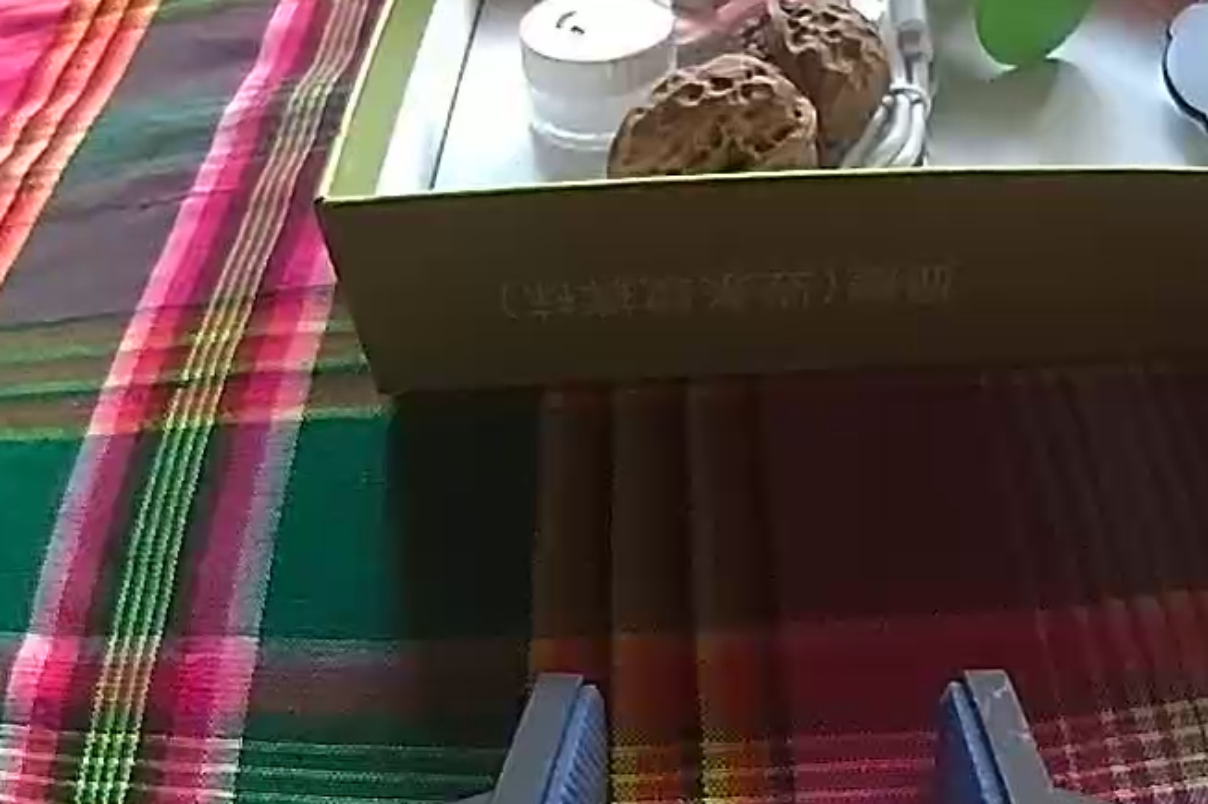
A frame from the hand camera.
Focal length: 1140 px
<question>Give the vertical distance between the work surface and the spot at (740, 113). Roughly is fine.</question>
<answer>approx. 3 centimetres</answer>
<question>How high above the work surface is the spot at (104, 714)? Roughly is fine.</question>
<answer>approx. 0 centimetres</answer>
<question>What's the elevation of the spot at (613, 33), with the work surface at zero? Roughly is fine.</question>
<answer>approx. 2 centimetres</answer>
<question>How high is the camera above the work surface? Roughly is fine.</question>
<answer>approx. 12 centimetres</answer>
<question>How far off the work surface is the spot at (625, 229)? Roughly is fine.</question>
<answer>approx. 3 centimetres</answer>
